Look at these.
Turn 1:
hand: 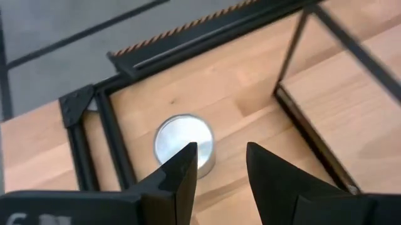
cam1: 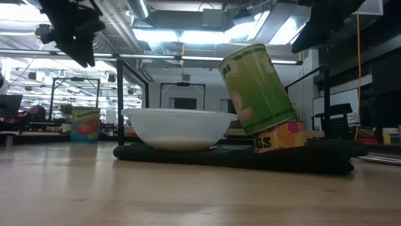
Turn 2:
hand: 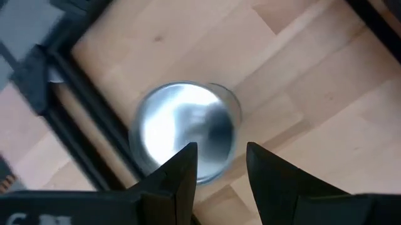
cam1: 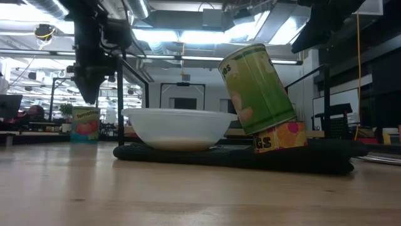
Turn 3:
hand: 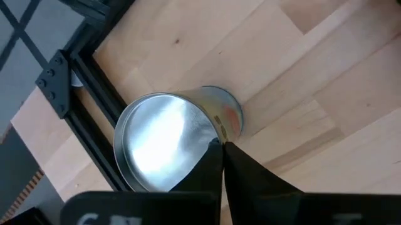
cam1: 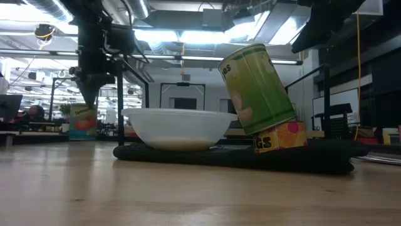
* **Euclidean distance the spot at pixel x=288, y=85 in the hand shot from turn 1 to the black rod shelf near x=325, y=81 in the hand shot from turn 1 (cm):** 5.5
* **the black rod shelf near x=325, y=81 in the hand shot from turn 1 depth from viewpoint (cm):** 29.5
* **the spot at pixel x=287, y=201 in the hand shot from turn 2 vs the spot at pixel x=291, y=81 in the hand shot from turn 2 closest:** spot at pixel x=287, y=201 in the hand shot from turn 2
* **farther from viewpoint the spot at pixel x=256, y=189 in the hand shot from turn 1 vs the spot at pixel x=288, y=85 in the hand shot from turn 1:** spot at pixel x=288, y=85 in the hand shot from turn 1
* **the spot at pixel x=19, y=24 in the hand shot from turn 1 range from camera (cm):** 172.2
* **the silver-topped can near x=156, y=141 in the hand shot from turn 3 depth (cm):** 13.5
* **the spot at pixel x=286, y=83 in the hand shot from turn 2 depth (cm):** 19.9
